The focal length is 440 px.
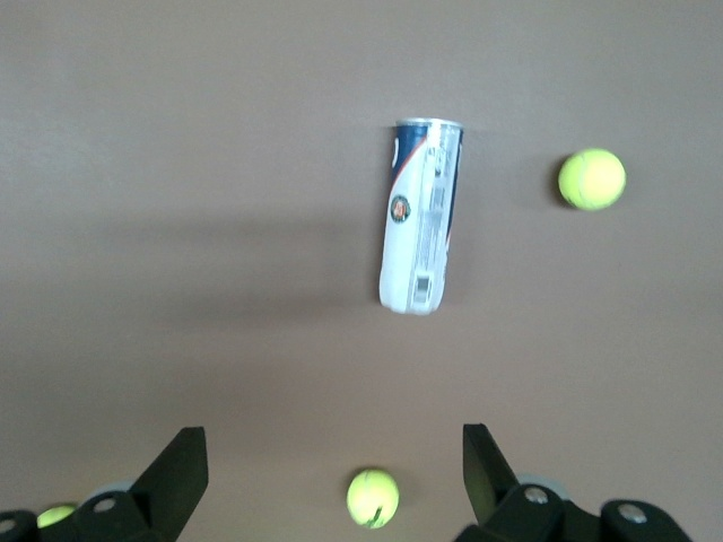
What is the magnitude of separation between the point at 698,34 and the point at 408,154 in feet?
1.182

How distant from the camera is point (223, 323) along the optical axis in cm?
56.7

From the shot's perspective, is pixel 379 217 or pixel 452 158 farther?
pixel 379 217

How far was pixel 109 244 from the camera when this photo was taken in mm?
545

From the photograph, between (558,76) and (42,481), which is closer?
(558,76)

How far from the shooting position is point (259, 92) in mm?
504

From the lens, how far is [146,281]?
0.555 m

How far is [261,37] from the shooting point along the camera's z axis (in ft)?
1.612

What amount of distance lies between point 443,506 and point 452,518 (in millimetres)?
26

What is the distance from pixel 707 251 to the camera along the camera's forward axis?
0.539 m

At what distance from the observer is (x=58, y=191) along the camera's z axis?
53.0 centimetres

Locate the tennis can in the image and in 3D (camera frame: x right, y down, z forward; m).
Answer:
[420, 216], at (0.059, -0.060, 0.462)

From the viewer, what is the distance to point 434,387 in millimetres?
585

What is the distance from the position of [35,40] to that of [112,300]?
0.312 meters

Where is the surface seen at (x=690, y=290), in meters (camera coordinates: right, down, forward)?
(0.415, 0.023, 0.551)

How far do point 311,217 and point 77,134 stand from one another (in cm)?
29.4

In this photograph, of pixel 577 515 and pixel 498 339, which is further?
pixel 498 339

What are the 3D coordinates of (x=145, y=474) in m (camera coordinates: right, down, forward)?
(-0.059, 0.055, 0.117)
